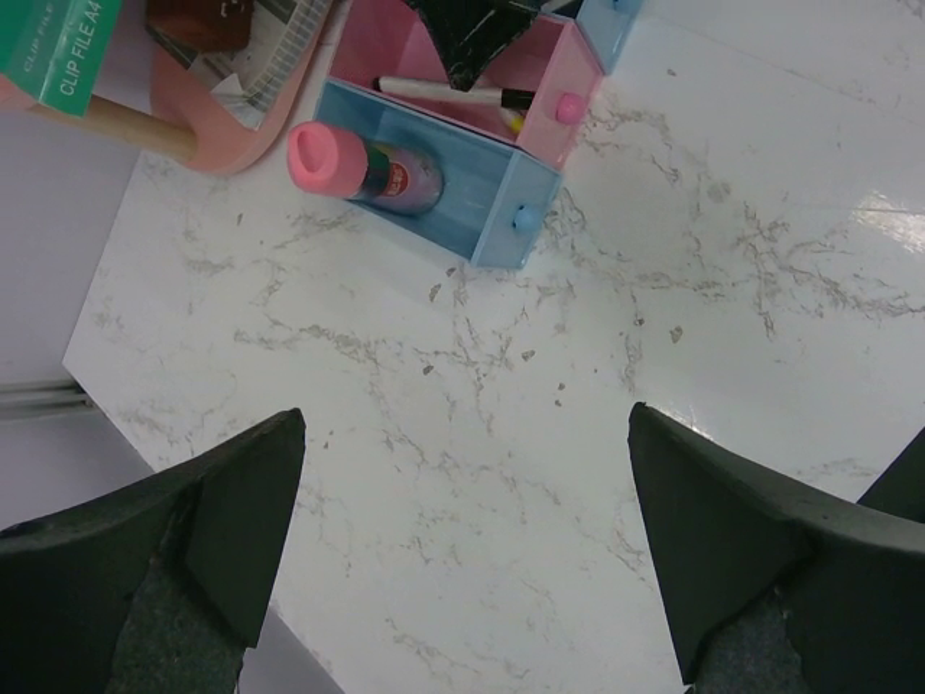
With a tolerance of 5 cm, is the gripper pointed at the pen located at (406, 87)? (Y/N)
N
